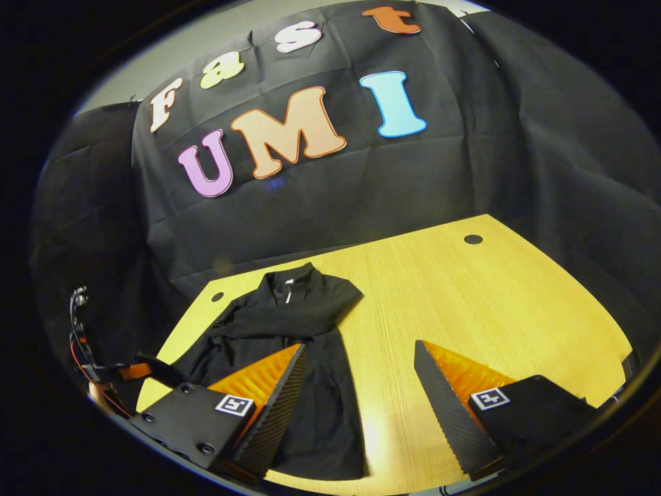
Q1. Checking: how far is the point at [429, 121] from the point at [261, 142] (centimeters)? Digits only.
A1. 56.8

Q2. Checking: how far is the point at [499, 133] from the point at [407, 426] (centimeters)? Digits only.
A2. 90.9

Q3. Checking: how far is the point at [516, 324] from the point at [312, 374] (centimeters)? Digits only.
A3. 34.5

Q4. Okay, the point at [312, 374] versus the point at [499, 133]: which one's closer to the camera?
A4. point at [312, 374]

Q5. Is the distance from the camera to the point at [429, 121] smaller than the distance from the camera to the point at [261, 142]?
A5. Yep

Q6. What depth does the camera see the point at [381, 110] at (centimeters)? Digits only.
A6. 58.9

Q7. Depth estimate for the point at [516, 324], please. Measure in centimeters. Digits only.
A7. 25.1

